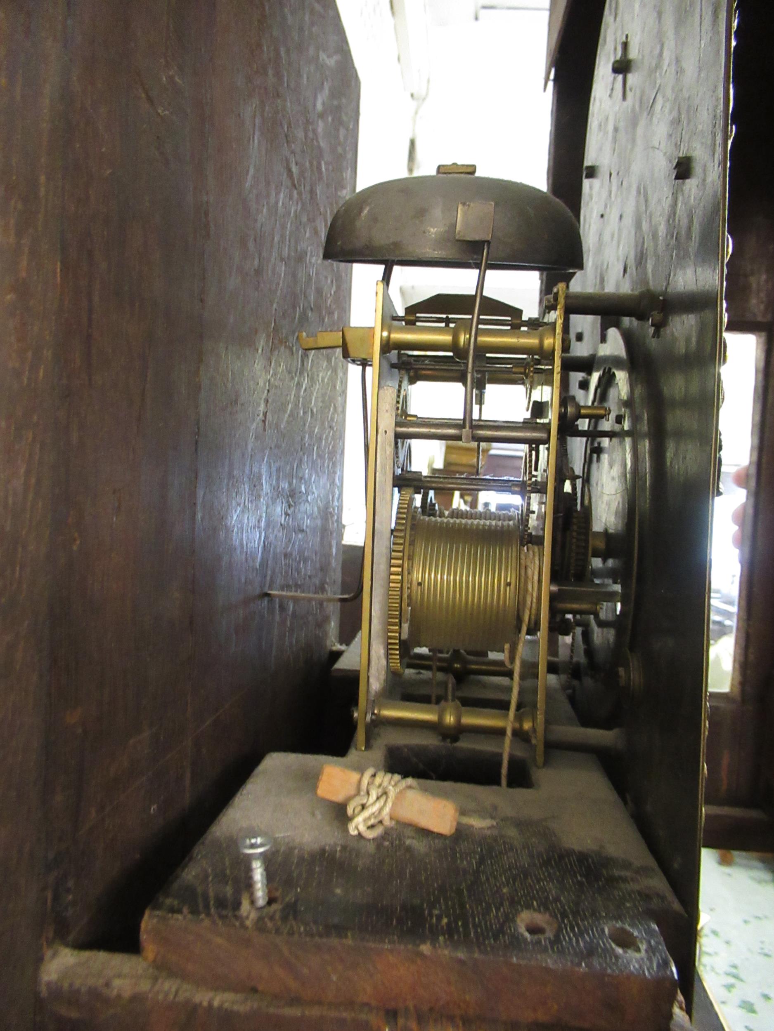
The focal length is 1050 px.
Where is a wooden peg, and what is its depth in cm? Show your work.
Position in the image: (401, 805)
Edges: (320, 778), (456, 821)
Apparent size = sqrt((456 - 320)^2 + (821 - 778)^2) = 143 px
True size: about 4.1 cm
Distance = focal length * true size / apparent size = 1050 * 4.1 / 143 = 30.1 cm
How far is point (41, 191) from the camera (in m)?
0.244
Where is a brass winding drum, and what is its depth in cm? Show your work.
Position in the image: (454, 580)
Edges: (401, 673), (469, 510)
Apparent size = sqrt((469 - 401)^2 + (673 - 510)^2) = 177 px
True size: about 6.2 cm
Distance = focal length * true size / apparent size = 1050 * 6.2 / 177 = 36.8 cm
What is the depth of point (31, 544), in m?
0.245
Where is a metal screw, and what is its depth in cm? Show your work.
Position in the image: (257, 865)
Edges: (254, 834), (261, 908)
Apparent size = sqrt((261 - 254)^2 + (908 - 834)^2) = 74 px
True size: about 1.9 cm
Distance = focal length * true size / apparent size = 1050 * 1.9 / 74 = 27.0 cm
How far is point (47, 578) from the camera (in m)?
0.251
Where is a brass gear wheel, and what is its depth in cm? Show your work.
Position in the image: (397, 580)
Edges: (393, 672), (405, 487)
Apparent size = sqrt((405 - 393)^2 + (672 - 487)^2) = 185 px
True size: about 6.5 cm
Distance = focal length * true size / apparent size = 1050 * 6.5 / 185 = 36.9 cm
